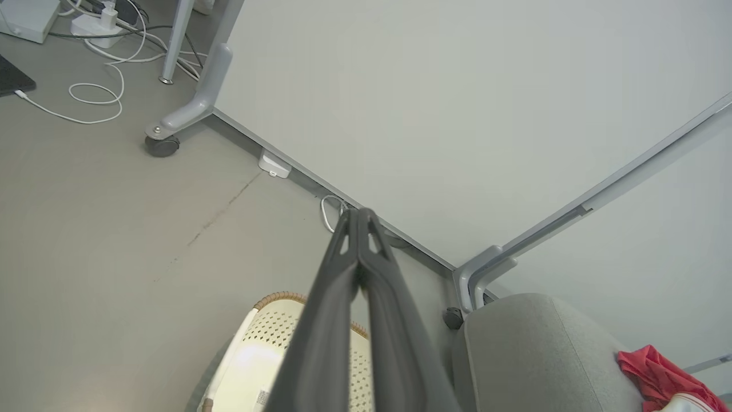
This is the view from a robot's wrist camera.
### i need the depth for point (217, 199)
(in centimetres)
The z-distance from the camera to point (217, 199) is 66.1 cm.

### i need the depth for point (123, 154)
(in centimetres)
The z-distance from the camera to point (123, 154) is 58.9 cm.

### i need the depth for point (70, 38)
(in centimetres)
The z-distance from the camera to point (70, 38) is 69.6 cm.

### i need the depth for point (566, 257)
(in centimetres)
The z-distance from the camera to point (566, 257) is 88.6 cm.

